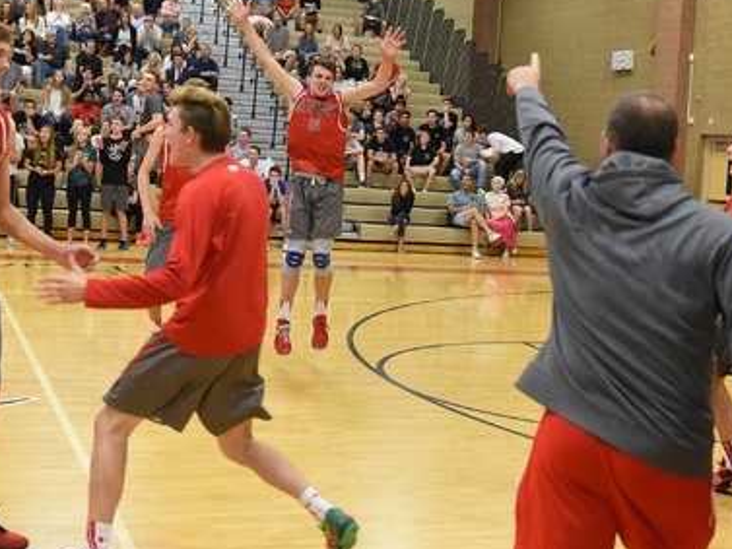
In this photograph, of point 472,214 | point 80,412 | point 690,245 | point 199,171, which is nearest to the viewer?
point 690,245

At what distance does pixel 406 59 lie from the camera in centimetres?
2318

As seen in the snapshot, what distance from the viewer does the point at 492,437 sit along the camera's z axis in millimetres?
5824

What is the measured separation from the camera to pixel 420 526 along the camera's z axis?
4382 millimetres

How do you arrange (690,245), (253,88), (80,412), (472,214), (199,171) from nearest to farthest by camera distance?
(690,245) → (199,171) → (80,412) → (472,214) → (253,88)

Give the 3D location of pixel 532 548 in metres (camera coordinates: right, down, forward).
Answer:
(0.38, 0.62, 2.39)

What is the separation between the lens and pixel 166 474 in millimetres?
4869

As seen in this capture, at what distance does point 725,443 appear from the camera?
5.08m

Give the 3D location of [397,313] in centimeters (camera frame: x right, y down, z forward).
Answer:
(30, 38, 1021)

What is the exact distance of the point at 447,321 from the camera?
32.5ft

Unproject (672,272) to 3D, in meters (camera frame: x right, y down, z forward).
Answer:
(0.67, 0.00, 2.25)

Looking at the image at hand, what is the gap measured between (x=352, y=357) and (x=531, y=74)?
5.33 m

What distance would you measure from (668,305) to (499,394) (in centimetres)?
473

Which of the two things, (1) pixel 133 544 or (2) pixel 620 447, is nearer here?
(2) pixel 620 447

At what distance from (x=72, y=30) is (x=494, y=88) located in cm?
805

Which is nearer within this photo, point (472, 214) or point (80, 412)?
point (80, 412)

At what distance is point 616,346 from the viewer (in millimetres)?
2312

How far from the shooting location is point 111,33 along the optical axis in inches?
734

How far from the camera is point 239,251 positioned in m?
3.43

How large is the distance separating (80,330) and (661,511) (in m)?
6.76

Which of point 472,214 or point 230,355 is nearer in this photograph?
point 230,355

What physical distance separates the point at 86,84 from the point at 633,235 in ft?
50.1

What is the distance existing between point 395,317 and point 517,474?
15.9 ft
